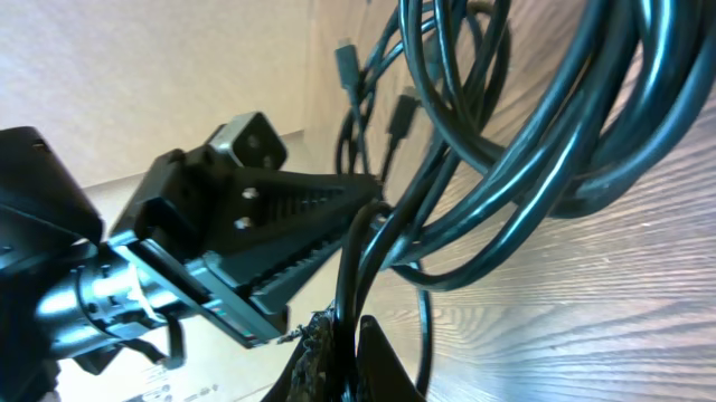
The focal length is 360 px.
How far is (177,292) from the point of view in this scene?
0.532 ft

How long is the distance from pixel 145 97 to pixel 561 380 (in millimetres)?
773

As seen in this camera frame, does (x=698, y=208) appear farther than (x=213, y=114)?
No

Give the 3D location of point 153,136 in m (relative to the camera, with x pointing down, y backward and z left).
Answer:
(-0.139, -0.807, 0.450)

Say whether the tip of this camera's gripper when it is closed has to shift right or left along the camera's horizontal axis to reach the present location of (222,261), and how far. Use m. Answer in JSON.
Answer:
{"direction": "left", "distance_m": 0.056}

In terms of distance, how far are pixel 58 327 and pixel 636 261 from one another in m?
0.330

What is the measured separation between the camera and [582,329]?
285mm

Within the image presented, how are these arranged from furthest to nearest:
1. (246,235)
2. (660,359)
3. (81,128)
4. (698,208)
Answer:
(81,128), (660,359), (698,208), (246,235)

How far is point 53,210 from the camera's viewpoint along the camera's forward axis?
180 millimetres

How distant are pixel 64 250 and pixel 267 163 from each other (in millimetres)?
120

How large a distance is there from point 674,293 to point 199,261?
258 millimetres

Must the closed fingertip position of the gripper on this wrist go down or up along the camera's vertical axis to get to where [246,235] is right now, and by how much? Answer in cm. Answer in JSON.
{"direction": "up", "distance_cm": 1.9}

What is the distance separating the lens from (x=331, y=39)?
0.573 metres

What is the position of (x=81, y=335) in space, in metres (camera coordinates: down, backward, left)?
(0.071, -0.186, 0.142)

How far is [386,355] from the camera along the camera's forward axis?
0.227ft

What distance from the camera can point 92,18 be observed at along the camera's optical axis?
0.501 metres

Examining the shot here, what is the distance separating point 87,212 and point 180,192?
7.4 centimetres

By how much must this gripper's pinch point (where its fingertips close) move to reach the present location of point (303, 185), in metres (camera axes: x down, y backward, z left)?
(-0.041, -0.086, 0.025)

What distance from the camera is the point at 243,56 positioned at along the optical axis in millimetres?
675

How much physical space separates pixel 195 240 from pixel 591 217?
0.243 m

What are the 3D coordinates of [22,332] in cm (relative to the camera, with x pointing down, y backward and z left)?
(6.9, -18.6, 17.1)

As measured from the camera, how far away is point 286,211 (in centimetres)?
17.5

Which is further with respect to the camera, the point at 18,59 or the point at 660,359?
the point at 18,59

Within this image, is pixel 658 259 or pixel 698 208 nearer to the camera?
pixel 698 208

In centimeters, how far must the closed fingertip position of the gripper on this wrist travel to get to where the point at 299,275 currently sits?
8.2

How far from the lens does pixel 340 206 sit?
16.5 cm

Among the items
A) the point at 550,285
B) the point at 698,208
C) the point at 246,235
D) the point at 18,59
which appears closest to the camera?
the point at 246,235
